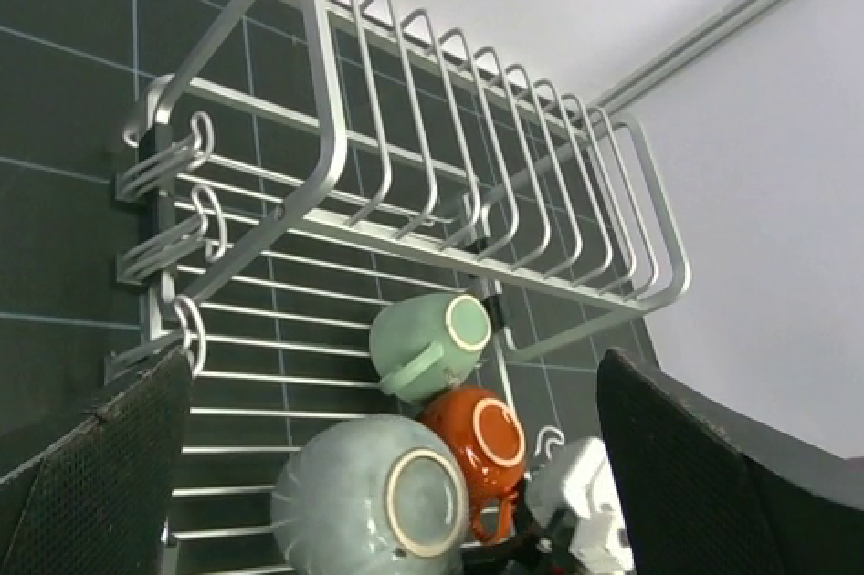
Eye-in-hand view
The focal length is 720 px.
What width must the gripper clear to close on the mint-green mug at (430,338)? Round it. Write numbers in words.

nine centimetres

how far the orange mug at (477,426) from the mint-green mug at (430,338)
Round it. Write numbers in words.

seven centimetres

